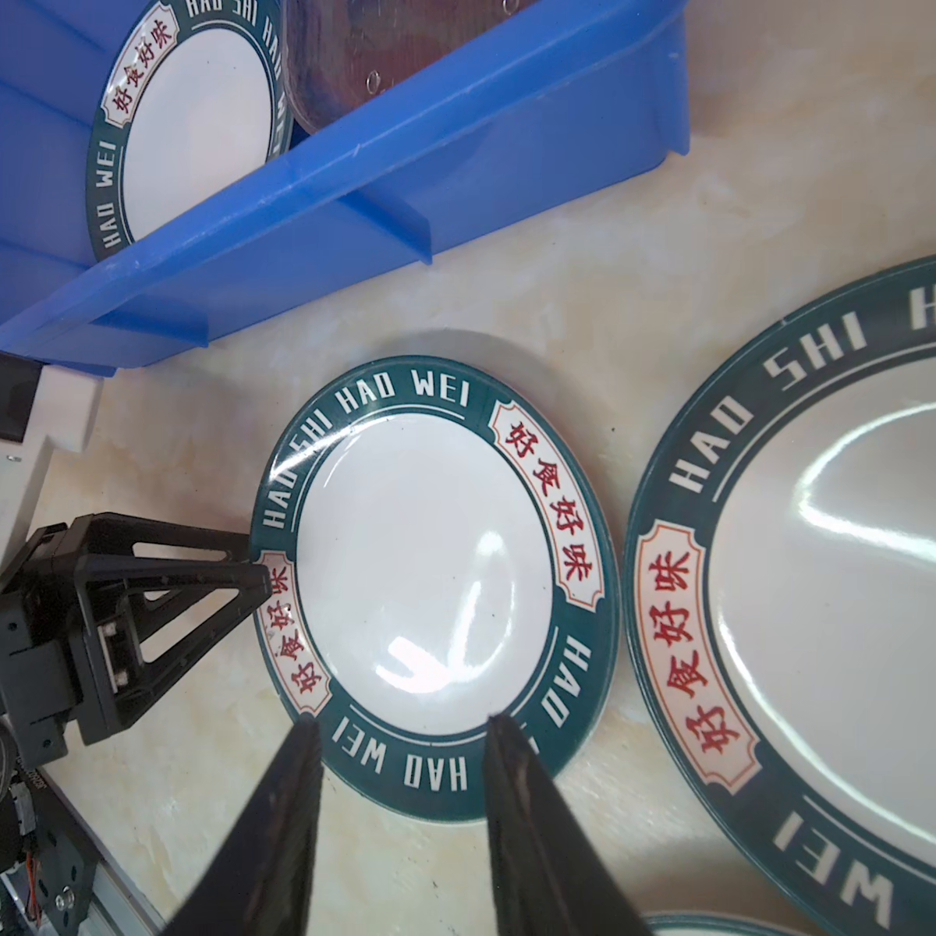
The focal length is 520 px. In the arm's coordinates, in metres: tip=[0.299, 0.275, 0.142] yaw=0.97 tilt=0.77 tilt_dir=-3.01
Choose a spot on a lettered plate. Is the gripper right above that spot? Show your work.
Lettered plate: at (430, 544)
Where the gripper would land: (568, 614)
Error right in the picture ~ -0.063 m
Error up in the picture ~ 0.020 m
Picture right, in the arm's axes = (cos(yaw), sin(yaw)) = (cos(0.97), sin(0.97)) = (0.565, 0.825)
Picture up, in the arm's axes = (-sin(yaw), cos(yaw)) = (-0.825, 0.565)
Move = error right * picture right + error up * picture up = -0.063 * (0.565, 0.825) + 0.020 * (-0.825, 0.565) = (-0.052, -0.041) m
Goal = tip + move = (0.299, 0.275) + (-0.052, -0.041) = (0.247, 0.234) m
Length of the move = sqrt((-0.052)**2 + (-0.041)**2) = 0.066 m
Lined up (within 0.02 m)? 0.066 >= 0.02, so no
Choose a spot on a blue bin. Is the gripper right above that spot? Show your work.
Blue bin: at (587, 115)
Where the gripper would land: (568, 614)
Error right in the picture ~ 0.022 m
Error up in the picture ~ 0.143 m
Picture right, in the arm's axes = (cos(yaw), sin(yaw)) = (cos(0.97), sin(0.97)) = (0.565, 0.825)
Picture up, in the arm's axes = (-sin(yaw), cos(yaw)) = (-0.825, 0.565)
Move = error right * picture right + error up * picture up = 0.022 * (0.565, 0.825) + 0.143 * (-0.825, 0.565) = (-0.106, 0.099) m
Goal = tip + move = (0.299, 0.275) + (-0.106, 0.099) = (0.193, 0.374) m
Length of the move = sqrt((-0.106)**2 + 0.099**2) = 0.145 m
Lined up (within 0.02 m)? 0.145 >= 0.02, so no
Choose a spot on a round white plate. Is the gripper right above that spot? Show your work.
Round white plate: at (192, 122)
Where the gripper would land: (568, 614)
Error right in the picture ~ -0.213 m
Error up in the picture ~ 0.249 m
Picture right, in the arm's axes = (cos(yaw), sin(yaw)) = (cos(0.97), sin(0.97)) = (0.565, 0.825)
Picture up, in the arm's axes = (-sin(yaw), cos(yaw)) = (-0.825, 0.565)
Move = error right * picture right + error up * picture up = -0.213 * (0.565, 0.825) + 0.249 * (-0.825, 0.565) = (-0.326, -0.035) m
Goal = tip + move = (0.299, 0.275) + (-0.326, -0.035) = (-0.027, 0.240) m
Length of the move = sqrt((-0.326)**2 + (-0.035)**2) = 0.328 m
Lined up (within 0.02 m)? 0.328 >= 0.02, so no
